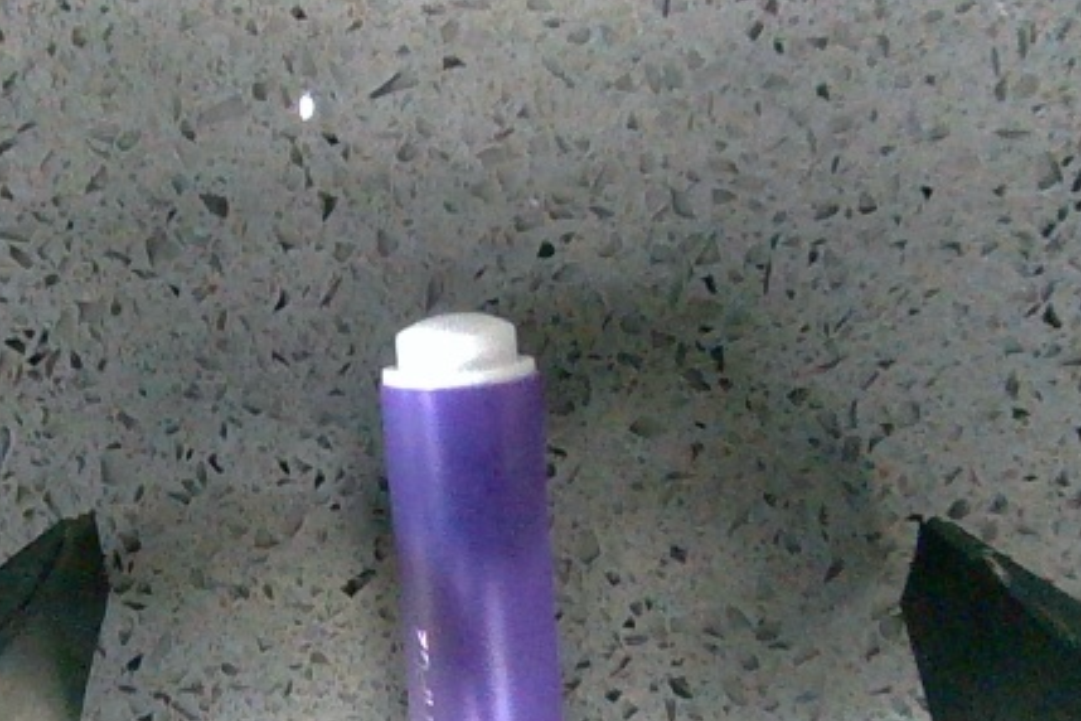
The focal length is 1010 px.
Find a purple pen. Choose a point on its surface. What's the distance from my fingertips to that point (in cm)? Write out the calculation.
Where the fingertips would meet: pixel (491, 559), depth ≈ 10.2 cm
Purple pen: pixel (462, 397), depth ≈ 9.3 cm
Ahead = object depth - fingertip depth = 9.3 - 10.2 = -0.9 cm
Right of the fingertips ≈ -0.3 cm
Down from the fingertips ≈ -1.7 cm
Total distance = √(ahead² + right² + down²) = √((-0.9)² + (-0.3)² + (-1.7)²) = 1.9 cm
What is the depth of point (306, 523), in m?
0.108
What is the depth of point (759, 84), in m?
0.108
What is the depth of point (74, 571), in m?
0.093
